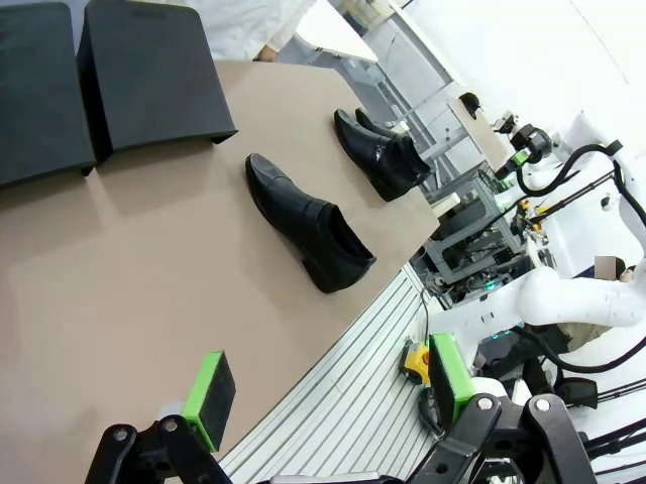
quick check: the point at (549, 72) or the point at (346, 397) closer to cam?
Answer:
The point at (346, 397).
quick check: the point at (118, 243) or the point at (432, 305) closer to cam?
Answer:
The point at (118, 243).
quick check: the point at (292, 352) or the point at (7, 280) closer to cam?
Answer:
The point at (7, 280).
